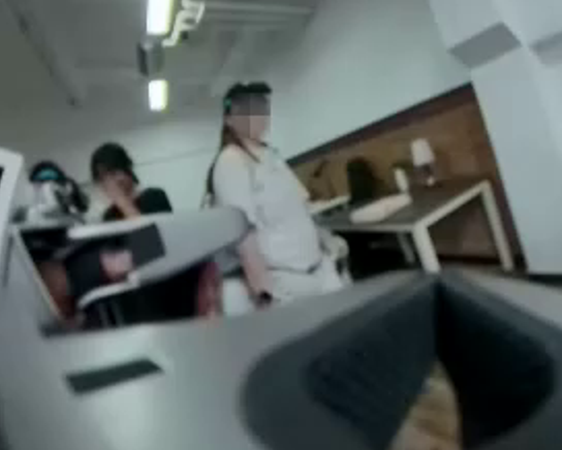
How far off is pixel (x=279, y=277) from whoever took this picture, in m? 1.358 m
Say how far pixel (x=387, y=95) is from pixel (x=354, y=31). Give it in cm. 74.9 cm
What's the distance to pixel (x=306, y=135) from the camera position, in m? 4.010 m
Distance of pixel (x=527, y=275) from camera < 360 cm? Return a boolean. true
